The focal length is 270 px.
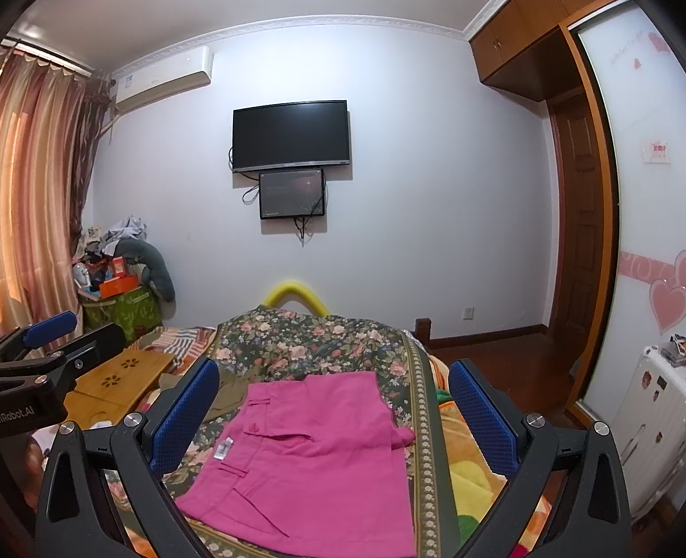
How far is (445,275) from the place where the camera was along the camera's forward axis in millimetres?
1826

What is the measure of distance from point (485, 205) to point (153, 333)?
2202 mm

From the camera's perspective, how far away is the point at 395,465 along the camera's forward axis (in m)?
0.380

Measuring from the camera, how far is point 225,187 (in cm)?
159.8

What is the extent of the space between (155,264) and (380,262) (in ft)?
4.941

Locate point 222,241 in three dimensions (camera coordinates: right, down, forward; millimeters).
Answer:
(-785, -250, 1671)

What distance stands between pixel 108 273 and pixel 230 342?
123.2cm

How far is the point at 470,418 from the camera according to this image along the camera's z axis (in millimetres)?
90

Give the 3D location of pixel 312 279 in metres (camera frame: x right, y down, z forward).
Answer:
(-0.198, 0.004, 1.765)

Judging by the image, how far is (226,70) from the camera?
1.396 meters

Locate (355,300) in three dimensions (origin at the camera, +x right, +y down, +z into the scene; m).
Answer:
(0.082, 0.139, 1.817)

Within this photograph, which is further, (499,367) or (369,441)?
(499,367)

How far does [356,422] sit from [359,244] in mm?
1352

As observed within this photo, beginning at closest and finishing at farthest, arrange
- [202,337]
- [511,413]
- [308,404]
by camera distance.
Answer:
1. [511,413]
2. [308,404]
3. [202,337]

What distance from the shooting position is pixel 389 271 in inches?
70.45

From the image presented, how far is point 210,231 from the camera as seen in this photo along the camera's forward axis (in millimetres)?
1649

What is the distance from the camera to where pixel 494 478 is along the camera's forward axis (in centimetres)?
32.7

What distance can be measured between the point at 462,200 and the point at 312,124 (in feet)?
3.631

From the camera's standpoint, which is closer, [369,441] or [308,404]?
[369,441]

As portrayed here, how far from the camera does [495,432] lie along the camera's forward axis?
0.072 m

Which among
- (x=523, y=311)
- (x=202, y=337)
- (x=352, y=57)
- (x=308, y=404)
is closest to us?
(x=308, y=404)

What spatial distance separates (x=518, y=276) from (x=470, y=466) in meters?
1.945

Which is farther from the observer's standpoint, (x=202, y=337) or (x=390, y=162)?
(x=390, y=162)
